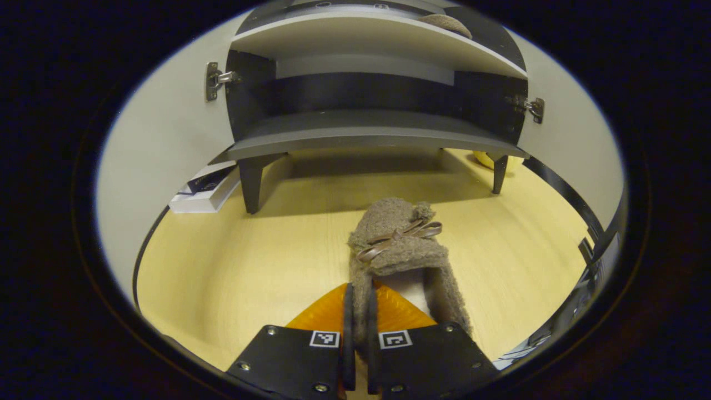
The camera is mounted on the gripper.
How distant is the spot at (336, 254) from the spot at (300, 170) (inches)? About 9.6 inches.
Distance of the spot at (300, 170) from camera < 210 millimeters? No.
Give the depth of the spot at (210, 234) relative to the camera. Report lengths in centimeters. About 22.0 centimeters.
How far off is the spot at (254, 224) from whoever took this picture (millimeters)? About 243 millimeters.
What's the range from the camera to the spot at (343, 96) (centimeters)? About 36.1 centimeters.
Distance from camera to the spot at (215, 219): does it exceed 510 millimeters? No.
